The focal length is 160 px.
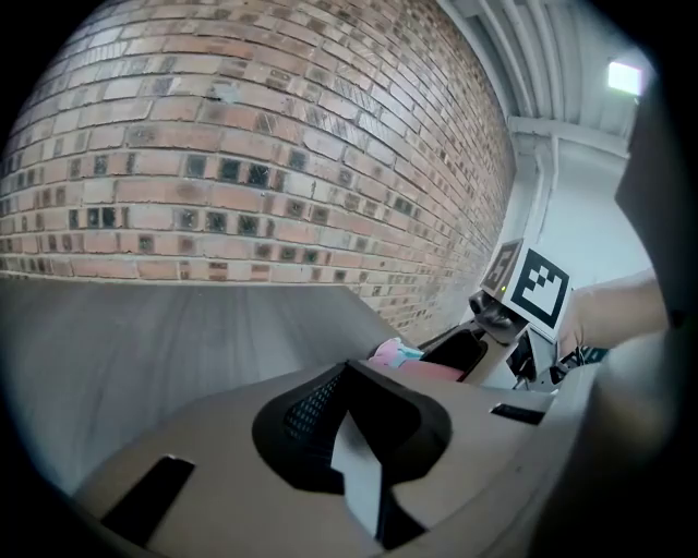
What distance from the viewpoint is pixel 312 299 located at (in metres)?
0.365

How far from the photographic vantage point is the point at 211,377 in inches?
5.31

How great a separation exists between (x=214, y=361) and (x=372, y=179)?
22.31 inches

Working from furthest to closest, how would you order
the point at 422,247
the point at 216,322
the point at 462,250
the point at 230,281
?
the point at 462,250 > the point at 422,247 > the point at 230,281 > the point at 216,322

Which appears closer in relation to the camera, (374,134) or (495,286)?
(495,286)

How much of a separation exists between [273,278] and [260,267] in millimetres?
50

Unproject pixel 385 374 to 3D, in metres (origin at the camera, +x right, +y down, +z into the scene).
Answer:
(0.019, 0.053, 0.080)

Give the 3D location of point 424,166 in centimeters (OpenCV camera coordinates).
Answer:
(30.0, -44.3, 55.2)

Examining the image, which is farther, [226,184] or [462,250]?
[462,250]

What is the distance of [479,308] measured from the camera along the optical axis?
0.492 feet

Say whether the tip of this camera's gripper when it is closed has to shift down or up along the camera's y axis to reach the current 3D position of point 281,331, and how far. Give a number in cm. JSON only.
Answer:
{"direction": "down", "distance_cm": 3.5}

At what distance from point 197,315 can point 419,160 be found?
78.9cm

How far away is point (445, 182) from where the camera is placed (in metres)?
0.660

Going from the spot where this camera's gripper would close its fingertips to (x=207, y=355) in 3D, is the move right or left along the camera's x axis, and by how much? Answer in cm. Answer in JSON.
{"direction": "left", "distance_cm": 18.5}

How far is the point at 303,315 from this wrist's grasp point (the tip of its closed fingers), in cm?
21.4

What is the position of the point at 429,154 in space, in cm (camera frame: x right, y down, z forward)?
(32.2, -49.7, 53.7)

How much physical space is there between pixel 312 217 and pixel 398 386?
1.439 ft

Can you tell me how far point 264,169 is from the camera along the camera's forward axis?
315 mm

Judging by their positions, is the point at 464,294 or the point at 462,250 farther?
the point at 464,294

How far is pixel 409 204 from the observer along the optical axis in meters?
0.595

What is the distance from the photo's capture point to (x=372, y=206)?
51.4cm

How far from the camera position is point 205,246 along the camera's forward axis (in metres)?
0.313

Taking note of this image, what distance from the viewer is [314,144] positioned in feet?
1.125

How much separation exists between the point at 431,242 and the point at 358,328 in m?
0.682

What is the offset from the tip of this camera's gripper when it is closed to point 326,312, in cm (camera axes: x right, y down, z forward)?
(-5.5, 2.1, 22.5)

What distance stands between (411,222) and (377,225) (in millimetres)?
190

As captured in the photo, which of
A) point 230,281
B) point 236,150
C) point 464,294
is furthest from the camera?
point 464,294
